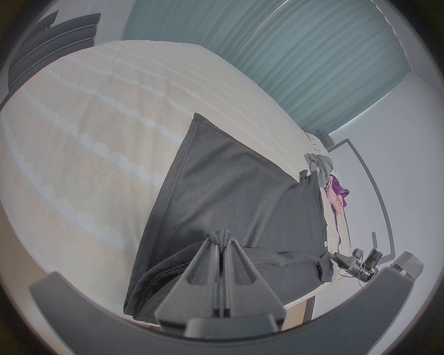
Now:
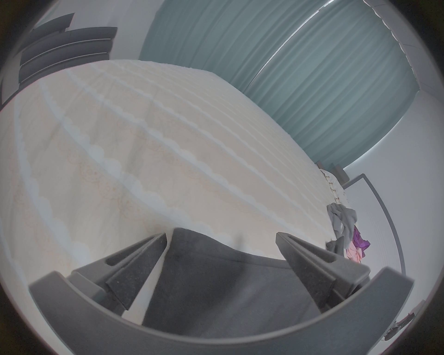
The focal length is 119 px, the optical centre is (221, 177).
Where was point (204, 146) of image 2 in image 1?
[203, 92]
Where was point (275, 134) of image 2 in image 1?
[257, 95]
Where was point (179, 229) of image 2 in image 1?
[196, 119]
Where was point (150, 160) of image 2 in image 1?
[176, 93]
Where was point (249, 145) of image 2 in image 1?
[233, 96]
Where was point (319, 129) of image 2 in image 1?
[304, 95]
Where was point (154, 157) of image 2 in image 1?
[178, 93]
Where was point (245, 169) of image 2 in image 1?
[229, 106]
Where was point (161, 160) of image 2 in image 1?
[182, 94]
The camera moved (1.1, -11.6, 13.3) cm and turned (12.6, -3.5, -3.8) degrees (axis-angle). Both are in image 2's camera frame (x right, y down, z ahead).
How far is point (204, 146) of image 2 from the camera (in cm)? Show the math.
In image 1: (203, 92)
Lens distortion: too large to triangulate
Depth: about 19.5 cm
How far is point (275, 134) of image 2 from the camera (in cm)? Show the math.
In image 1: (257, 95)
Lens distortion: too large to triangulate
Depth: about 57.0 cm
